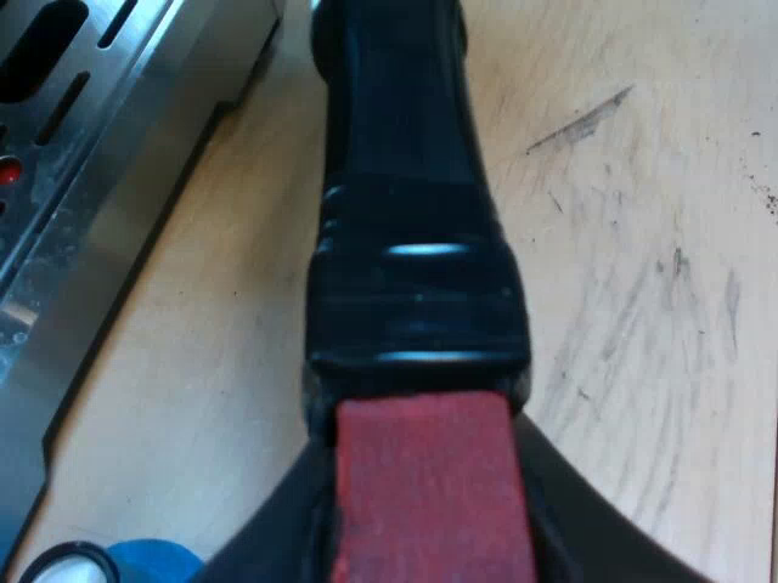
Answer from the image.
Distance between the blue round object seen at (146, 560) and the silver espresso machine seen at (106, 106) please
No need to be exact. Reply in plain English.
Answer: Straight line: 15 centimeters.
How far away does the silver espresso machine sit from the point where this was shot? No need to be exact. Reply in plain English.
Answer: Somewhere near 26 centimeters.
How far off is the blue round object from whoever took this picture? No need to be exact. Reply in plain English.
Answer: I'd say 22 centimeters.
